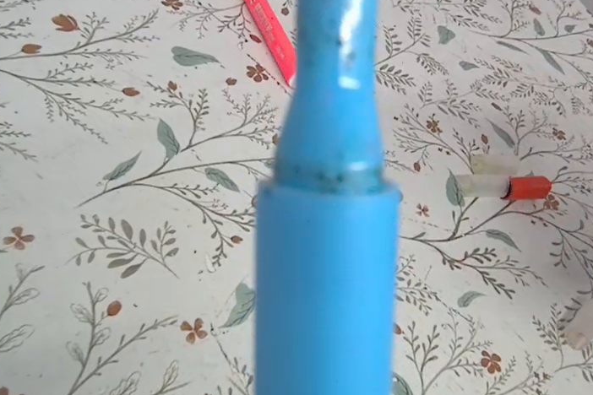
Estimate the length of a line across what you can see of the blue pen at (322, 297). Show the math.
Physical size ≈ 1.4 cm
Edges: (257, 295), (394, 301)
Size in pixels = √((394 − 257)² + (301 − 295)²) = 137 px
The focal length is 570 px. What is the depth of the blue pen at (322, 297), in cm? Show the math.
Depth = focal length × physical size / size in pixels = 570 × 1.4 / 137 = 5.8 cm
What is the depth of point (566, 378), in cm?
34.5
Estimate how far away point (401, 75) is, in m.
0.468
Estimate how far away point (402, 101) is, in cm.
44.9
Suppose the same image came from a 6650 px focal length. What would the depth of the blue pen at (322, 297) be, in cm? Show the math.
Depth = focal length × physical size / size in pixels = 6650 × 1.4 / 137 = 68.0 cm
